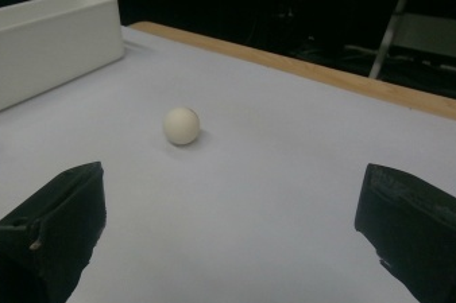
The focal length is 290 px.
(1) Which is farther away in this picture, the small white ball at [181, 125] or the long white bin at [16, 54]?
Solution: the long white bin
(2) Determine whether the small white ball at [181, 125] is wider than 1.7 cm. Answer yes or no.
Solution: yes
